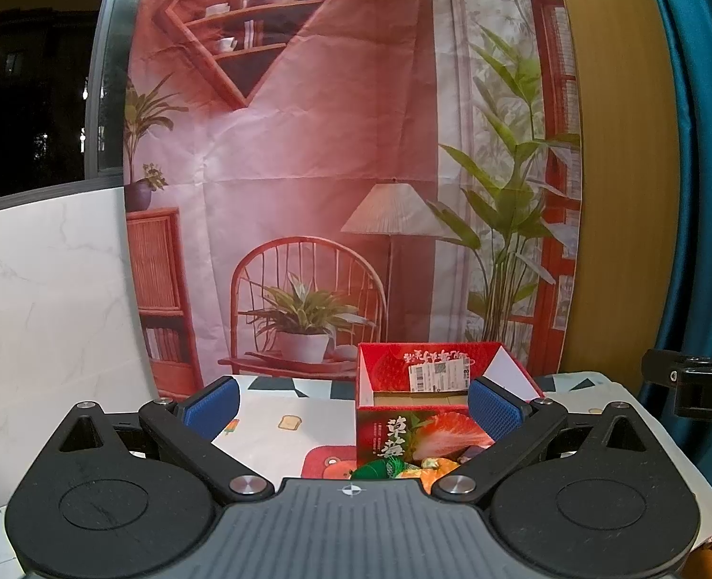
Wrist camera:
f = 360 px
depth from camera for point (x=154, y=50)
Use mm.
702 millimetres

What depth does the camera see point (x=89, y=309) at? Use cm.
91.9 centimetres

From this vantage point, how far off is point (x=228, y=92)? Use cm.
74.3 centimetres

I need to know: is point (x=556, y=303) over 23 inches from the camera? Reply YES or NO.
YES

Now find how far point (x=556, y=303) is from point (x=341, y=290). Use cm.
57.4 centimetres

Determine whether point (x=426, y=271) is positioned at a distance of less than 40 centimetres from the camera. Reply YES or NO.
NO

